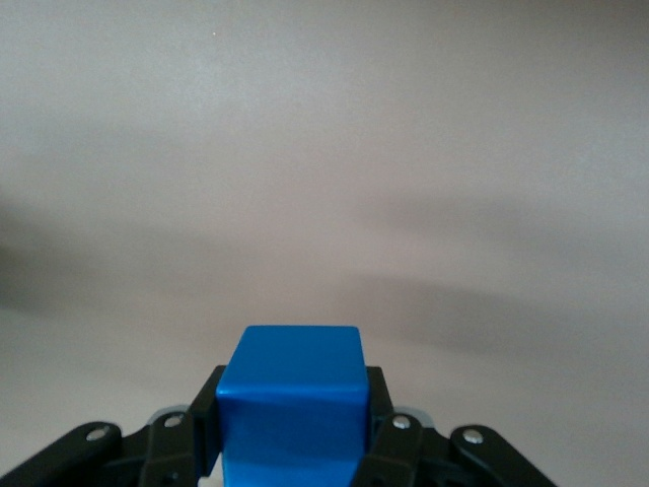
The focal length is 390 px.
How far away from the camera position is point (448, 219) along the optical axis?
334 mm

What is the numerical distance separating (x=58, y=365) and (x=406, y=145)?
16.78 inches

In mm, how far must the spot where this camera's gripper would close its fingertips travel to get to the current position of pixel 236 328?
234

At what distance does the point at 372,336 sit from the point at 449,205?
0.139m

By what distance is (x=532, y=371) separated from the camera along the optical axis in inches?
14.25

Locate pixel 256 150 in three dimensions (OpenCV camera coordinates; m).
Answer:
(-0.061, -0.081, 0.336)

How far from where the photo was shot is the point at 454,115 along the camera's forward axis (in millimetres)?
311

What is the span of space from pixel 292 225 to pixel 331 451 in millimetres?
239

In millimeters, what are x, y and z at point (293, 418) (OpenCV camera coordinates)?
(-11, 56, 126)

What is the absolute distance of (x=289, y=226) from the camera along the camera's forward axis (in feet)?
1.150

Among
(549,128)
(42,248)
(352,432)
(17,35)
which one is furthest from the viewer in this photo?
(42,248)

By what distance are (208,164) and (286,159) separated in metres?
0.070

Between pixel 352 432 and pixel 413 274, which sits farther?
pixel 413 274

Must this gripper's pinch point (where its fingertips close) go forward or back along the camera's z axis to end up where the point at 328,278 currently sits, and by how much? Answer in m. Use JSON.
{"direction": "forward", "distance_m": 0.196}

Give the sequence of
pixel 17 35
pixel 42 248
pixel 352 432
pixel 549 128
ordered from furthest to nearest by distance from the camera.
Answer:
pixel 42 248
pixel 17 35
pixel 549 128
pixel 352 432

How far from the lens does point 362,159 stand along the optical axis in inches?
12.92

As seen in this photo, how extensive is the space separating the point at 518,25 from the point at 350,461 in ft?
1.035

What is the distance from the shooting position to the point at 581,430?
37.3 cm

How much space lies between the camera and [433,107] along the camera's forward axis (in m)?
0.312

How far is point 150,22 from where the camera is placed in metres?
0.318

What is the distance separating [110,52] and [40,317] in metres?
0.277

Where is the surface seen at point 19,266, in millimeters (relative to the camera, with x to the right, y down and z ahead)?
(-311, 21, 393)

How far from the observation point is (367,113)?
1.044ft

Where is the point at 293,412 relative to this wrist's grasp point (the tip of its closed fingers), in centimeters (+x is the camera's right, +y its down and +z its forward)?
(0.0, -0.6, -3.8)

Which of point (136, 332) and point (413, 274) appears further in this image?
point (136, 332)

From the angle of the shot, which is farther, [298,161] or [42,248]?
[42,248]

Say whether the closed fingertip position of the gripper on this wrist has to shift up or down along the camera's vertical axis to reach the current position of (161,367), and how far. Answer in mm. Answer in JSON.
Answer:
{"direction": "down", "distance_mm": 68}
